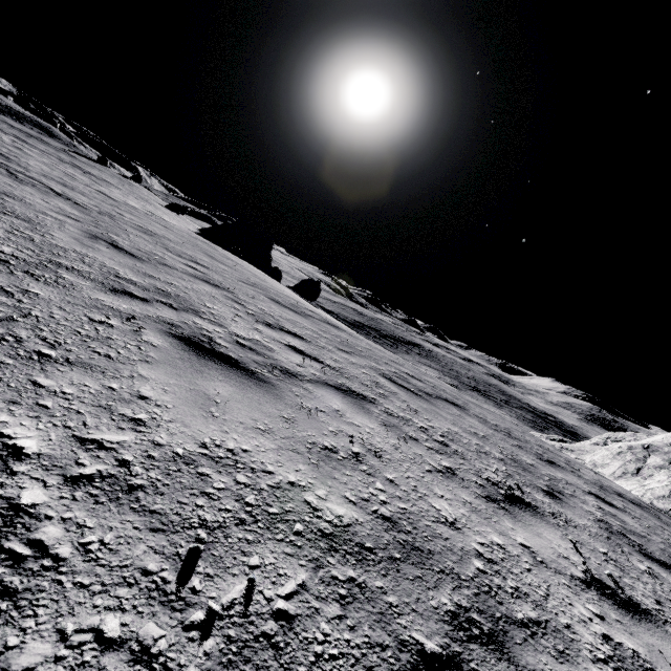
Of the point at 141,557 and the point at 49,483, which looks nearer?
the point at 141,557

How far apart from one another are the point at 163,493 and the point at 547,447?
9961 millimetres

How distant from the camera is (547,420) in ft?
190

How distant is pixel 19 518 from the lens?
3.69ft

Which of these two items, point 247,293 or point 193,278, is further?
point 247,293

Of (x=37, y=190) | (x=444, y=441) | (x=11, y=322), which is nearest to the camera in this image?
(x=11, y=322)

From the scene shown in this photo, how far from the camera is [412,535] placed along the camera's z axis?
206 cm

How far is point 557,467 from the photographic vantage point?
6543 millimetres

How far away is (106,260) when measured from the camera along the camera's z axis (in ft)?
15.4

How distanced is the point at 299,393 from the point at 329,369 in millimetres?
1626

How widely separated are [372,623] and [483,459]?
3.63m

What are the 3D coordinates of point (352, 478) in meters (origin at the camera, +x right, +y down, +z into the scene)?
(0.12, 1.00, 2.35)

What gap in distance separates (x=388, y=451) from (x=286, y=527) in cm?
166

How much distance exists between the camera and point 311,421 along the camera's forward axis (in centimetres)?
291

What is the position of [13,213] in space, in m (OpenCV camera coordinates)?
(-4.54, -1.72, 4.72)

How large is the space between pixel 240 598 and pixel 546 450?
29.4 feet

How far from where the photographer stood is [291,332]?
6.16 m

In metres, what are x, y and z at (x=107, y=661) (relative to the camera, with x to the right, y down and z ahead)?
(-0.61, 0.87, 0.90)

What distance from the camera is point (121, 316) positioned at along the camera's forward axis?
3121mm

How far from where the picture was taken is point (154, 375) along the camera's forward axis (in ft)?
7.87

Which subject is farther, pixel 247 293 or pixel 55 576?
pixel 247 293

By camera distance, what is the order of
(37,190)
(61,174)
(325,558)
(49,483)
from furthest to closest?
(61,174), (37,190), (325,558), (49,483)

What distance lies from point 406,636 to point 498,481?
2999 millimetres
